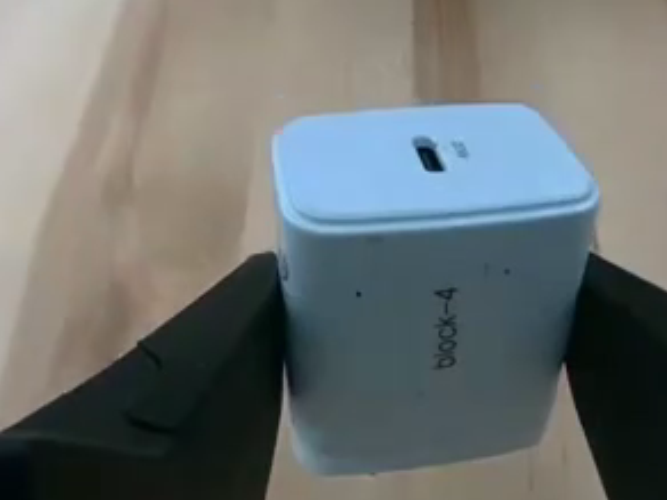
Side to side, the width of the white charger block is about 0.036 m.
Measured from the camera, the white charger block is 0.084 m away.
